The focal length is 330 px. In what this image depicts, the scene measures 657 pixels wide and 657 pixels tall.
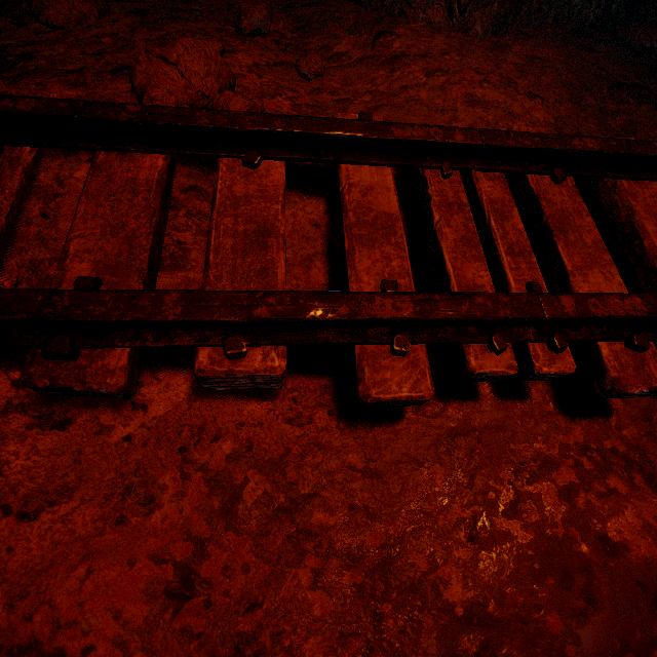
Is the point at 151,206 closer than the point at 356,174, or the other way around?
the point at 151,206

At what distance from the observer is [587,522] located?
1.01 meters

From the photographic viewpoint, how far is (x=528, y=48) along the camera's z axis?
7.15 ft

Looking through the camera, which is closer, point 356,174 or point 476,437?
point 476,437

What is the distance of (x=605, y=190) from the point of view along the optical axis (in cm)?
140

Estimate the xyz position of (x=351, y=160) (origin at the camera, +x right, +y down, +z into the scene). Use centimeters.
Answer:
(9, -62, 121)

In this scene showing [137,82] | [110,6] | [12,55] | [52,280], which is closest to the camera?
[52,280]

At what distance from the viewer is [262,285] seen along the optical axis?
974 mm

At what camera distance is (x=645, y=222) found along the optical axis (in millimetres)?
1272

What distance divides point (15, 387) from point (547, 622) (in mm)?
1583

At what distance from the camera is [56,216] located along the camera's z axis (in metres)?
1.06

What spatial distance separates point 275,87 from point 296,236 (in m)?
0.92

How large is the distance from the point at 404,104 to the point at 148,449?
1.98m

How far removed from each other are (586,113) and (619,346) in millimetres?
1907

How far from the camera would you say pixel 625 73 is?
7.43 ft

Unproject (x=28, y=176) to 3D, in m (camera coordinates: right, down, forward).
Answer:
(-0.99, -0.50, 1.08)

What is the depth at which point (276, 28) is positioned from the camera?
6.55 ft

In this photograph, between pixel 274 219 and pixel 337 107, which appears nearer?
pixel 274 219

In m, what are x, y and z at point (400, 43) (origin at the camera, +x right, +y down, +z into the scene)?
(0.43, -1.69, 1.95)

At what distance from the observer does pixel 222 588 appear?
0.84m

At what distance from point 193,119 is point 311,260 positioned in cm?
61

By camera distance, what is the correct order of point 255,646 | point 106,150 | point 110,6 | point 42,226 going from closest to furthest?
point 255,646 < point 42,226 < point 106,150 < point 110,6

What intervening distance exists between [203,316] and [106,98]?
3.84ft
